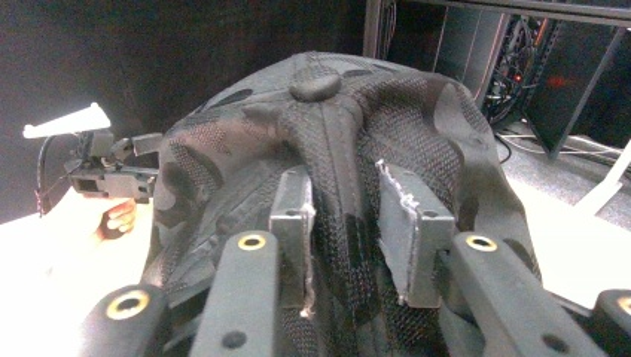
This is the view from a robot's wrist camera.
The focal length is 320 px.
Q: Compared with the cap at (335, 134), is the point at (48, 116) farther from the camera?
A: yes
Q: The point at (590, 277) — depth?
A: 0.379 m, roughly.
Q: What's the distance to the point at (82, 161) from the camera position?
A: Around 0.360 m.
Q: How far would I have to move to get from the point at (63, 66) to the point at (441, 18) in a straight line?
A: The distance is about 1.333 m.
